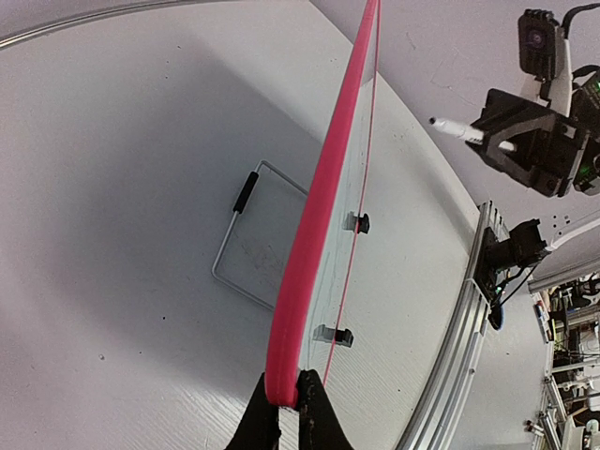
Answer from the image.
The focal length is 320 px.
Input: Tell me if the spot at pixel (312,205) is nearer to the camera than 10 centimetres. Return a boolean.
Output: True
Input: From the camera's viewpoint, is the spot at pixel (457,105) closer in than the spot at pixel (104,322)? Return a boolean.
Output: False
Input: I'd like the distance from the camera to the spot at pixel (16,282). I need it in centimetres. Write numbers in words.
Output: Twenty centimetres.
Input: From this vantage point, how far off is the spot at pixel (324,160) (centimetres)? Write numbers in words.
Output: Eight centimetres.
